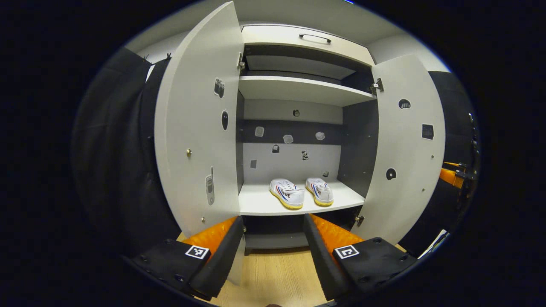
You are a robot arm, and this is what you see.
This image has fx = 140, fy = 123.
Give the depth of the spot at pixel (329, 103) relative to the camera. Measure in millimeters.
594mm.
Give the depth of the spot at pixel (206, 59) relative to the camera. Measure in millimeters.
125mm.
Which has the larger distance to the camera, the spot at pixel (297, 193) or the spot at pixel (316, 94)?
The spot at pixel (316, 94).
